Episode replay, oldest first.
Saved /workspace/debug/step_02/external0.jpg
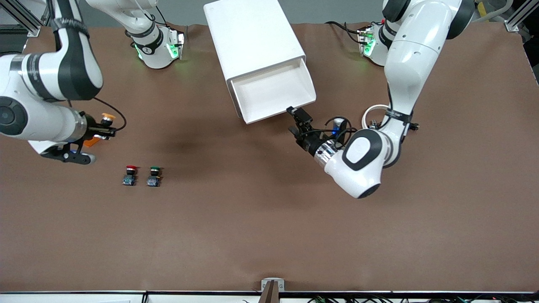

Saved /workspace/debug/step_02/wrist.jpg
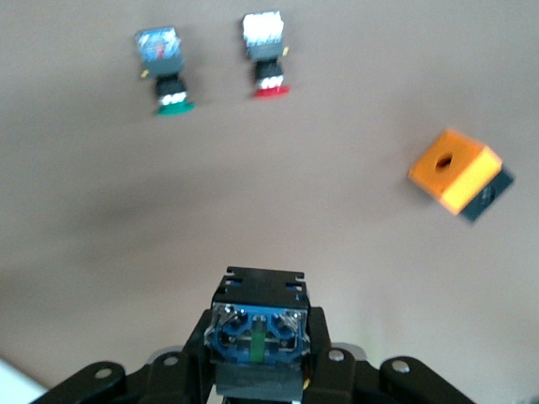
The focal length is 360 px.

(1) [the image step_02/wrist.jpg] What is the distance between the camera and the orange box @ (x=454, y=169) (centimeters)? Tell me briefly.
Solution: 40.5cm, roughly.
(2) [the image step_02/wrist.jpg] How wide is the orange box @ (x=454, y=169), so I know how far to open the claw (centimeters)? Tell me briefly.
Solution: My estimate is 9.7cm.
